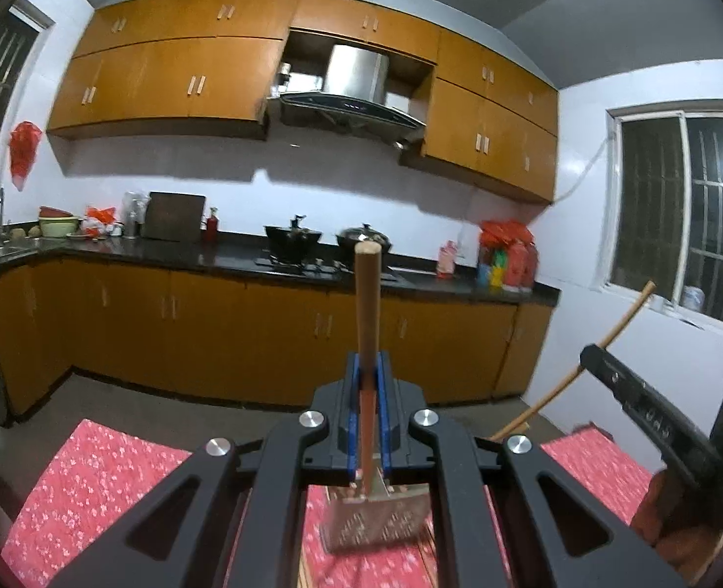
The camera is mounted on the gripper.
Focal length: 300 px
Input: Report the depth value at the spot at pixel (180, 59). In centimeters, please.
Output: approx. 106.9 cm
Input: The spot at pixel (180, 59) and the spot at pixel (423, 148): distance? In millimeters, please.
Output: approx. 1527 mm
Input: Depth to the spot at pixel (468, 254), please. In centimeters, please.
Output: approx. 216.7 cm
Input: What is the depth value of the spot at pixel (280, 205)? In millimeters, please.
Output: approx. 1780 mm
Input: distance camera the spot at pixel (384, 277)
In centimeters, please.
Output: approx. 163.4 cm
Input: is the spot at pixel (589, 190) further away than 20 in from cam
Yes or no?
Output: yes
